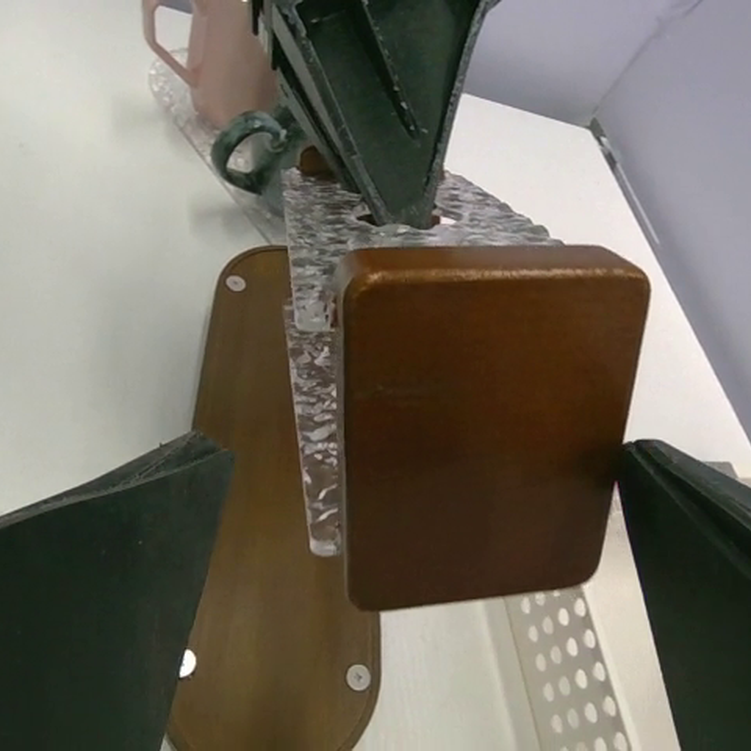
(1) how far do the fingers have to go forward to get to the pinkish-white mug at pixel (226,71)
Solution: Approximately 37.6 centimetres.
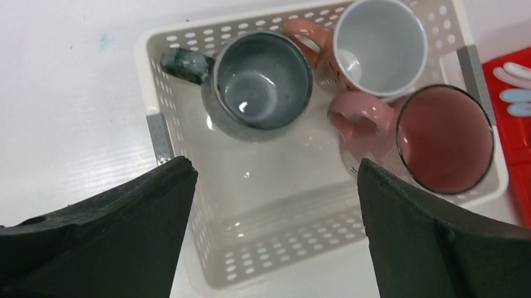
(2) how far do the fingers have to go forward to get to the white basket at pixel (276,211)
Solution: Approximately 5.7 centimetres.
